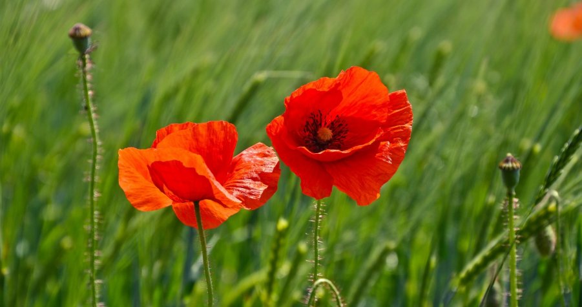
Query: From the camera's point of view, is the hairy flower stalk at (316, 239) more than 100 centimeters away? Answer yes or no.
Result: No.
Query: What's the z-distance of the poppy seed capsule at (510, 171) from the camera? I need it in centimeters. No need to be exact. Just the number.
Result: 53
Query: Report the depth value at the red poppy flower at (198, 173). I need it in centimeters. No need to be exact. Just the number.
Result: 52
Query: Not the pixel distance, the real one: how far is the red poppy petal at (191, 181) from the hairy flower stalk at (316, 239)? I need it in centimeters. No need to be exact. Just the number.
Result: 6
